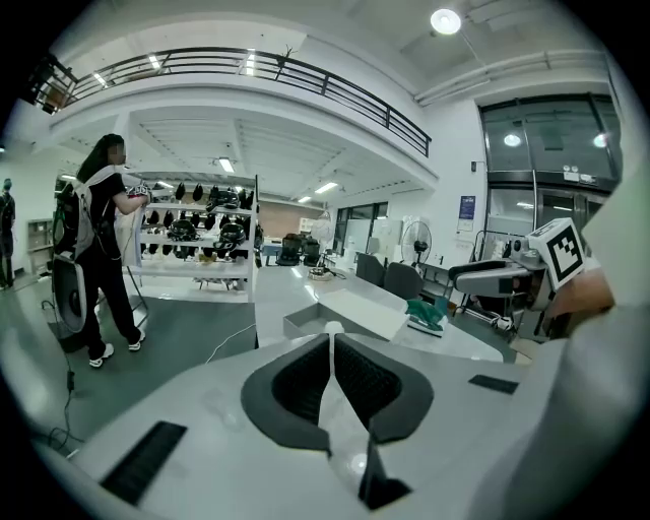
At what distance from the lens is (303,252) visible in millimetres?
4172

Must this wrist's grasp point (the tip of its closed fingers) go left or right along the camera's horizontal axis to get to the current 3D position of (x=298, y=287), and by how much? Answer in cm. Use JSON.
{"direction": "left", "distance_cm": 14.8}

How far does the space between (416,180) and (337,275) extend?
110.05 inches

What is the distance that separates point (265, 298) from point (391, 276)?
1390mm

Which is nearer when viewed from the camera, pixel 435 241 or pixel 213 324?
pixel 213 324

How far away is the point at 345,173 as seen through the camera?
11.361 feet

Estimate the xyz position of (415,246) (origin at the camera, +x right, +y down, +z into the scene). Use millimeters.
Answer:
(1364, -217, 2178)

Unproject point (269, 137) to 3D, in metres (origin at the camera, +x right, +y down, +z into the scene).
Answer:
(-1.013, -2.159, 2.183)

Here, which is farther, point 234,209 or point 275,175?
point 275,175

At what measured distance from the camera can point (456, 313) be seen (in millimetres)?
2204

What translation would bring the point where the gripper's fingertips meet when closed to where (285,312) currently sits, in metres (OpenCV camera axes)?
(-0.146, 0.120, 0.377)

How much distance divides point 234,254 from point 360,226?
3913mm

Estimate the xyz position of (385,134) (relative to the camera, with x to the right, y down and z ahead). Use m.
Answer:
(0.882, -1.919, 1.873)

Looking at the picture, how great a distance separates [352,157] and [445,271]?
8.870 ft

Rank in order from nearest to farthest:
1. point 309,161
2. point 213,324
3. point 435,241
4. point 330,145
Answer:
point 213,324
point 330,145
point 435,241
point 309,161

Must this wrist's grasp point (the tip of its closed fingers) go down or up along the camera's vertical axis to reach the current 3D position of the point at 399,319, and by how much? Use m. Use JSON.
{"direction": "down", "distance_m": 0.100}

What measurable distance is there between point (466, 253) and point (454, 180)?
1.464 meters

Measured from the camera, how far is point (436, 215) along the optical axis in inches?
107.78

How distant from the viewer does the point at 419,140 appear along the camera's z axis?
2.537 m

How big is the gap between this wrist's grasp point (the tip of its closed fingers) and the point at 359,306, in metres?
0.347

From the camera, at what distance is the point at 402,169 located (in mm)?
2255

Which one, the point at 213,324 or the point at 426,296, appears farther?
the point at 426,296

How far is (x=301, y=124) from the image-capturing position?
1517 mm

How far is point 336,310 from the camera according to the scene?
41.0 centimetres

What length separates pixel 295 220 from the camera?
17.877 ft

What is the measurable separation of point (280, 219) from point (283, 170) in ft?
6.574

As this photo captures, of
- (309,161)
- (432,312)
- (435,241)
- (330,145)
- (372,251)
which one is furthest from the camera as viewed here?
(372,251)
